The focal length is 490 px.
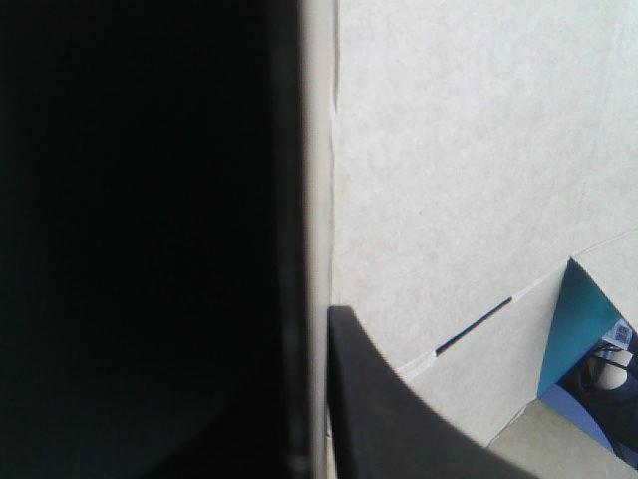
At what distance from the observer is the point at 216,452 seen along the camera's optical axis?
6.4cm

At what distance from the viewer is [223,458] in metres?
0.062

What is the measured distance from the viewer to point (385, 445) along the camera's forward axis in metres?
0.064

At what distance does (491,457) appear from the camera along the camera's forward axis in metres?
0.061

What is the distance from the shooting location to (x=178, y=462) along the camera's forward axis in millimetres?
62

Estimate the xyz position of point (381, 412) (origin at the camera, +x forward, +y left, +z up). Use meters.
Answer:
(0.074, -0.010, -0.029)

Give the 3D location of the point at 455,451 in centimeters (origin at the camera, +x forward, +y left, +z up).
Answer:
(6.3, -1.8, -3.0)

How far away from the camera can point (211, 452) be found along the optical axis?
0.064m

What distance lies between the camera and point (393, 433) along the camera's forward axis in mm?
68

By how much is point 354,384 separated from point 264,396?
15mm

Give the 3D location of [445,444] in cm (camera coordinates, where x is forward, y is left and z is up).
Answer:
(6.5, -1.7, -3.0)

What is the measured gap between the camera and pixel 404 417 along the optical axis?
7.2cm

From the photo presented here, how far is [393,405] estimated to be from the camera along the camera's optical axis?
76 millimetres
